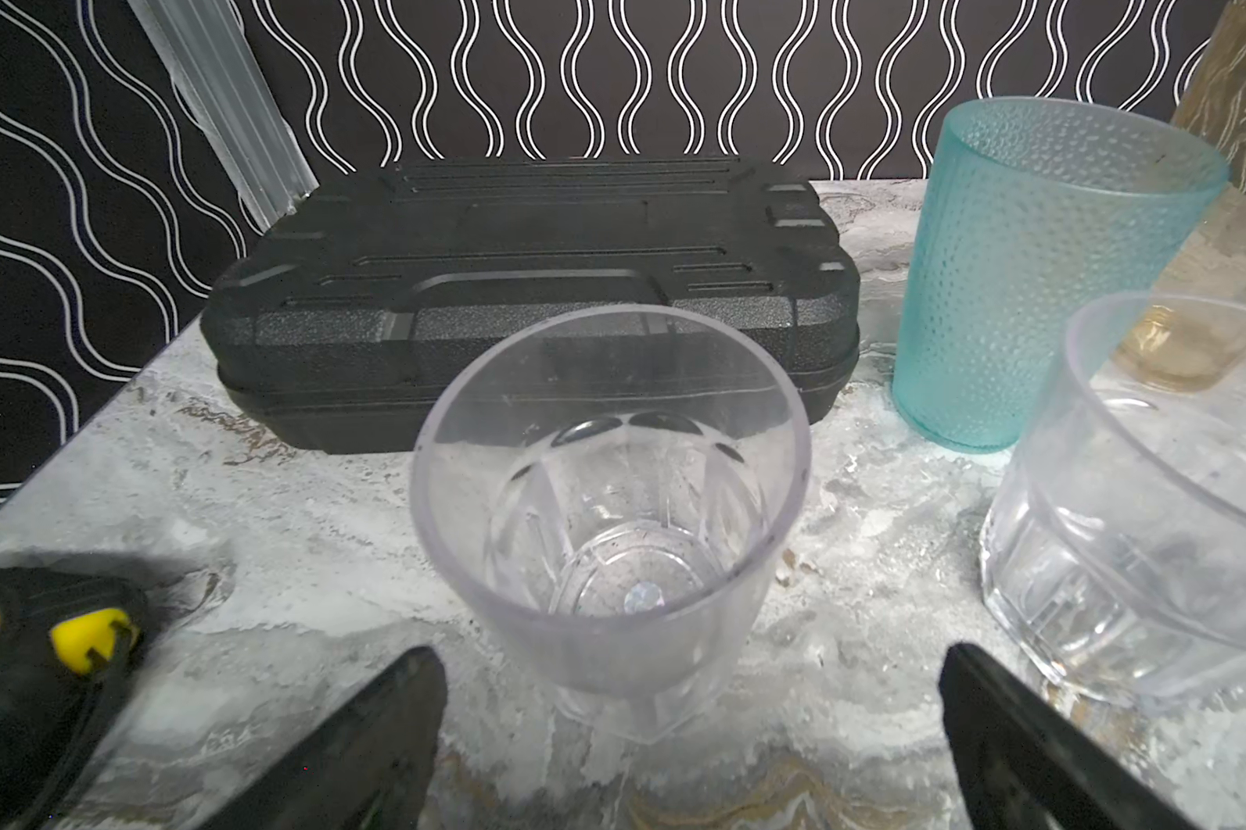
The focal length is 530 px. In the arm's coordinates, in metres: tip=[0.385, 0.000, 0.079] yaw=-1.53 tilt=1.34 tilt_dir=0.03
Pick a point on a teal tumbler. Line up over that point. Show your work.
Teal tumbler: pixel (1070, 192)
Going straight down, the gripper lands at: (693, 788)
Offset right in the picture ≈ 0.101 m
Offset up in the picture ≈ 0.098 m
Picture right, in the arm's axes = (cos(yaw), sin(yaw)) = (cos(-1.53), sin(-1.53)) = (0.041, -0.999)
Picture up, in the arm's axes = (-sin(yaw), cos(yaw)) = (0.999, 0.041)
Move = offset right × picture right + offset up × picture up = 0.101 × (0.041, -0.999) + 0.098 × (0.999, 0.041) = (0.102, -0.097) m
Goal = tip + move = (0.385, 0.000) + (0.102, -0.097) = (0.487, -0.097) m
Distance to move = √(0.102² + (-0.097)²) = 0.141 m
Lined up before the move (within 0.02 m)? 0.141 ≥ 0.02, so no
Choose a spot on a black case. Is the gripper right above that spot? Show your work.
Black case: pixel (418, 260)
Going straight down, the gripper lands at: (693, 788)
Offset right in the picture ≈ -0.107 m
Offset up in the picture ≈ 0.142 m
Picture right, in the arm's axes = (cos(yaw), sin(yaw)) = (cos(-1.53), sin(-1.53)) = (0.041, -0.999)
Picture up, in the arm's axes = (-sin(yaw), cos(yaw)) = (0.999, 0.041)
Move = offset right × picture right + offset up × picture up = -0.107 × (0.041, -0.999) + 0.142 × (0.999, 0.041) = (0.137, 0.113) m
Goal = tip + move = (0.385, 0.000) + (0.137, 0.113) = (0.522, 0.113) m
Distance to move = √(0.137² + 0.113²) = 0.178 m
Lined up (within 0.02 m)? 0.178 ≥ 0.02, so no
